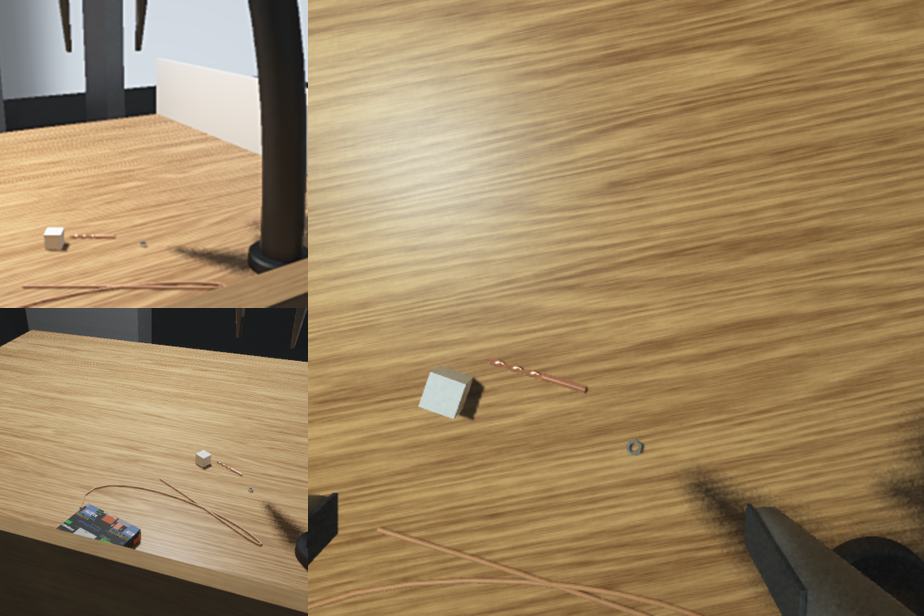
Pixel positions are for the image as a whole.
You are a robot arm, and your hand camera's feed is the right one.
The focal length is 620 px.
Prompt: Check whether the distance from the camera to point x=461, y=19 is below 10 inches.
Response: no

Prompt: How far away from the viewer does the cube at x=446, y=391 sit (inches)? Roughly is fine.
Response: The cube at x=446, y=391 sits about 16 inches away.

Prompt: How far is the nut at x=635, y=451 located from the cube at x=446, y=391 (inches)? Roughly is fine.
Response: My estimate is 5 inches.

Prompt: I'm checking: point x=381, y=184 further than 30 inches from the camera?
Response: no

Prompt: Checking: how far is the nut at x=635, y=451 from my camera right now (inches)? Roughly is fine.
Response: It's roughly 17 inches from the lens.

Prompt: what depth is point x=888, y=228 at
I need it in inches. Roughly is fine.
Response: Close to 17 inches.

